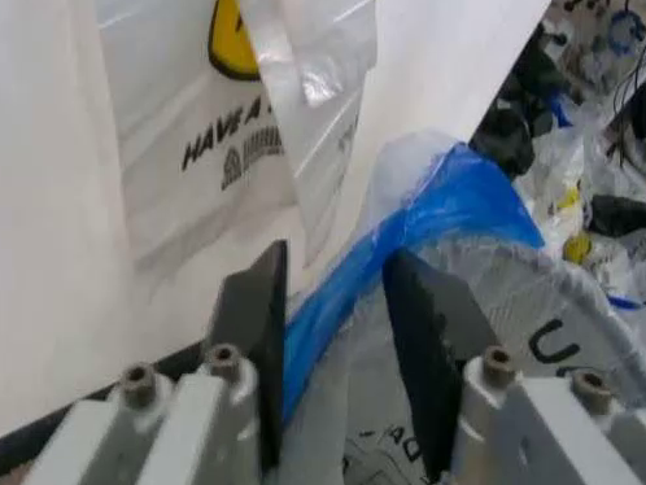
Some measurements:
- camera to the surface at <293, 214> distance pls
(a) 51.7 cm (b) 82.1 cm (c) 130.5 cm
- a
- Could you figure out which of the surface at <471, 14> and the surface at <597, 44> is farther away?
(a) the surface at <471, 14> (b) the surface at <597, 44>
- b
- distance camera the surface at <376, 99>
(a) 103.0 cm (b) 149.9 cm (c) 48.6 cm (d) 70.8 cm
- c
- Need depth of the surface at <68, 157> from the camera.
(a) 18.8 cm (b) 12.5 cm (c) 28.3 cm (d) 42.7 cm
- c
